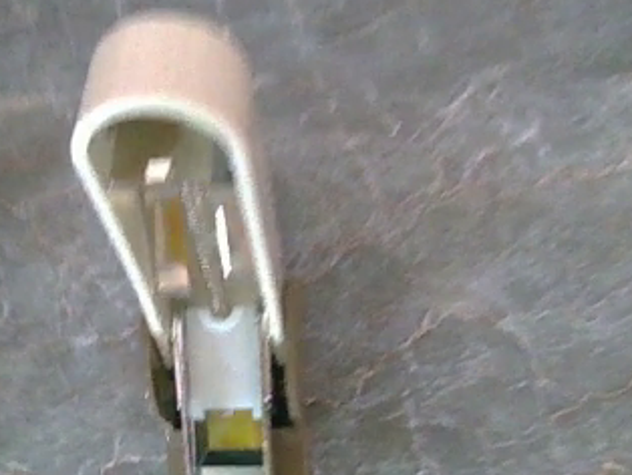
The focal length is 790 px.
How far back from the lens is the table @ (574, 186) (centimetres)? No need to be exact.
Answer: Approx. 16 cm
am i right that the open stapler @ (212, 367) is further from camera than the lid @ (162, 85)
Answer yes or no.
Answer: Yes
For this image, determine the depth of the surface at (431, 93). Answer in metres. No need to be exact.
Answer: Approx. 0.16 m
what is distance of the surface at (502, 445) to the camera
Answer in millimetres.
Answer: Approx. 155 mm
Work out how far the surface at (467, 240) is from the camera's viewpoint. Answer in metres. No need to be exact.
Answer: Approx. 0.16 m
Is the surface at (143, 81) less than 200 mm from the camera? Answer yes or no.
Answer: Yes
